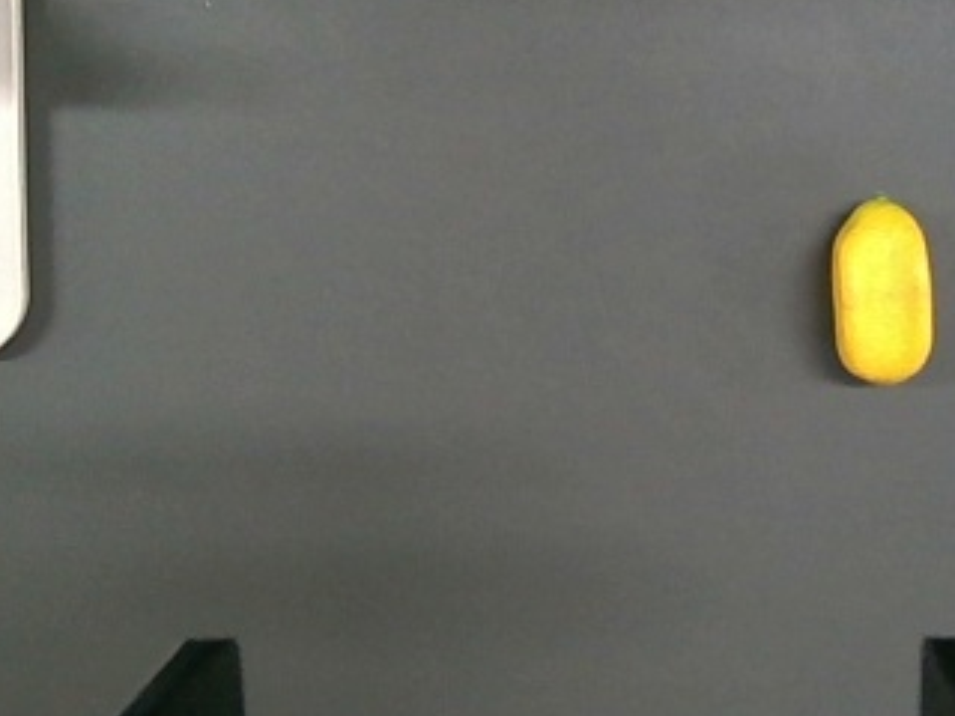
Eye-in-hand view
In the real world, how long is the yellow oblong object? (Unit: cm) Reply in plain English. It measures roughly 8.6 cm.
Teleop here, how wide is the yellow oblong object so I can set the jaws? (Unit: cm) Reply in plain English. It's about 4.3 cm across.
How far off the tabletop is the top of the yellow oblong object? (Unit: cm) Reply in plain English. It reaches 5.1 cm.
